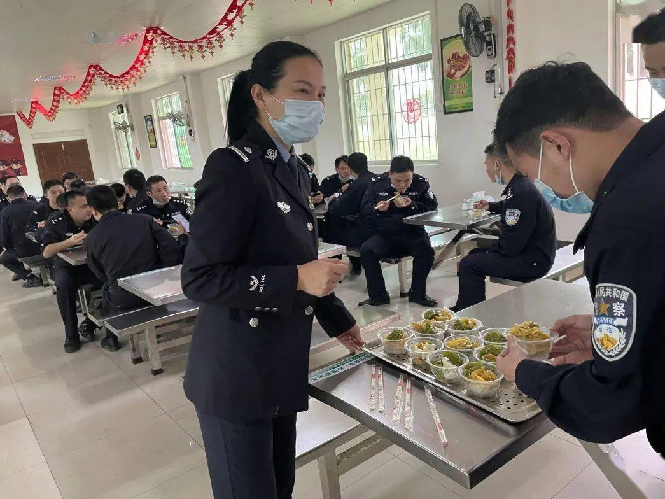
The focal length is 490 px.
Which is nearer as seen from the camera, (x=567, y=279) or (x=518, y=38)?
(x=567, y=279)

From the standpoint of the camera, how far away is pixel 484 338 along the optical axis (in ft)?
5.09

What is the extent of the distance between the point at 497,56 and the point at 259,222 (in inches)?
193

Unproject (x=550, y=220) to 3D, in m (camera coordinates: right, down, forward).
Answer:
(1.41, -0.19, 3.18)

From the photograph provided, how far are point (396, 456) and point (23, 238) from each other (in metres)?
5.48

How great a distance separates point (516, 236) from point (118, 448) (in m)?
2.65

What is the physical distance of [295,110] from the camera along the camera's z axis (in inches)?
50.8

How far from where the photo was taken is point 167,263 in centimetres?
362

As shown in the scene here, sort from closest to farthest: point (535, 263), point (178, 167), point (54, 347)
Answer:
point (535, 263)
point (54, 347)
point (178, 167)

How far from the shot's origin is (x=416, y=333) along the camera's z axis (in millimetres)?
1589

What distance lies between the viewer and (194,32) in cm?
703

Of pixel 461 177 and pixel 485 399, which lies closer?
pixel 485 399

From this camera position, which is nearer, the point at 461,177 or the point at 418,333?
the point at 418,333

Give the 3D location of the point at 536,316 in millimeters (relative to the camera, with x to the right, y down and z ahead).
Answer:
(731, 239, 1768)

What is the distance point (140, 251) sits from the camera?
3.52 metres

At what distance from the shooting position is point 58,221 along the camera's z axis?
4422mm

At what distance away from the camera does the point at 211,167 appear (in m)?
1.13

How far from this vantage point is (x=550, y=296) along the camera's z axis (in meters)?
1.97

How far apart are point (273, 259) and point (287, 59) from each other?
0.52m

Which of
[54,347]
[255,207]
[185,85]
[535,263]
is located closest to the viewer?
[255,207]

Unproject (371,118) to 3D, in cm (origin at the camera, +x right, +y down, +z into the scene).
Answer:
(60, -199, 750)

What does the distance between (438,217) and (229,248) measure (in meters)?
3.22

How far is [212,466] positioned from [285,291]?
1.60 ft
